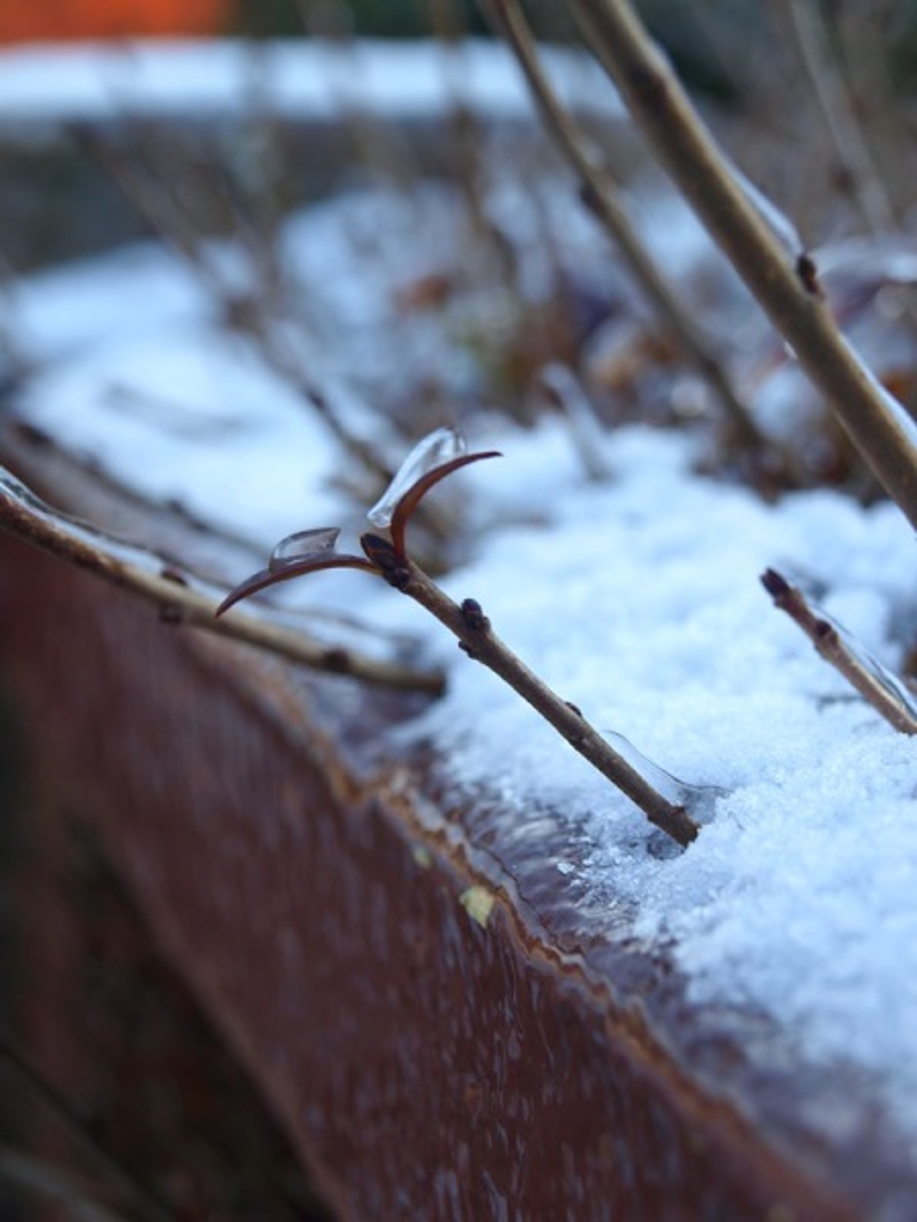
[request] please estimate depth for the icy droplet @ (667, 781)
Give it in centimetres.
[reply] 26.8 cm
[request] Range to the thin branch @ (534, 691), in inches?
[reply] 9.9 in
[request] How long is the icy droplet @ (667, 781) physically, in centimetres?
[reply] 1.7 cm
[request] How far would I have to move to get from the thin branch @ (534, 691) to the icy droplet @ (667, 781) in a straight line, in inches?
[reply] 1.1 in
